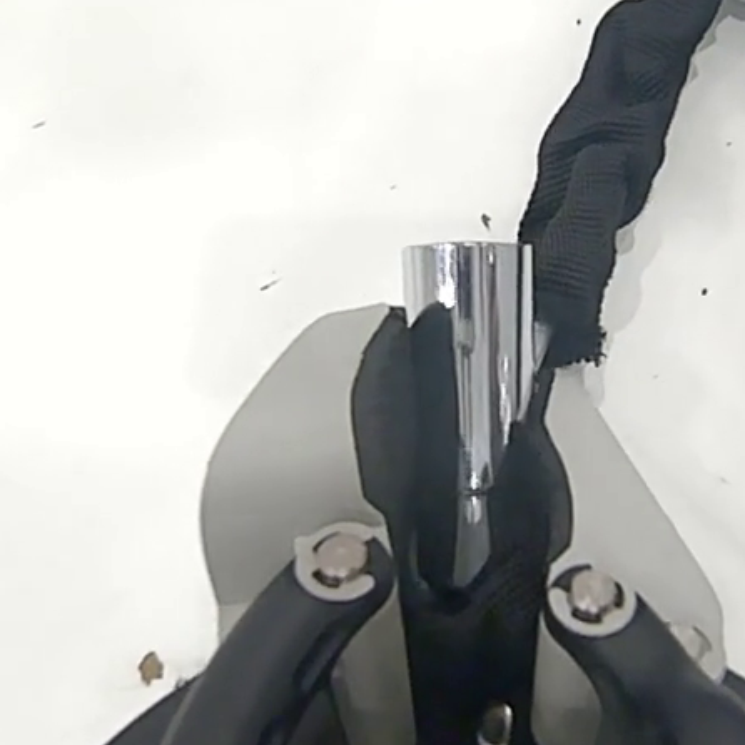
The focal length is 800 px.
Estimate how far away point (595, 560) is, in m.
0.095
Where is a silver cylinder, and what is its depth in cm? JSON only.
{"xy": [478, 286], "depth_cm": 11.7}
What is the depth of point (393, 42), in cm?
19.4
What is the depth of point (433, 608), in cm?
11.3
